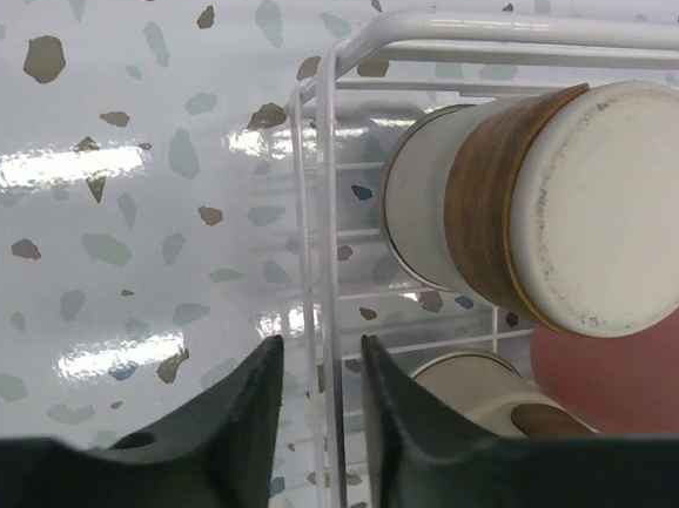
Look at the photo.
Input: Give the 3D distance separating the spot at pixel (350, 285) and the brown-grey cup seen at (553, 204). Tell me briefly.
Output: Just about 0.139 metres.
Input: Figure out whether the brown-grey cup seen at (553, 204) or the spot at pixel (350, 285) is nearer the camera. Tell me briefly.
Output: the brown-grey cup seen at (553, 204)
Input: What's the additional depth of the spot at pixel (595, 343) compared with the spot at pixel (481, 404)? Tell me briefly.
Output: The spot at pixel (595, 343) is farther by 0.032 metres.
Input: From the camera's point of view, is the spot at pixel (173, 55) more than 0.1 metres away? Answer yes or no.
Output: Yes.
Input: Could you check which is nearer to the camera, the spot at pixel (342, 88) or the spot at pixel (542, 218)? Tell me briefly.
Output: The spot at pixel (542, 218) is nearer.
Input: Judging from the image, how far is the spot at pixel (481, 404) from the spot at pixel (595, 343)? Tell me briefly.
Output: I'd say 0.071 metres.
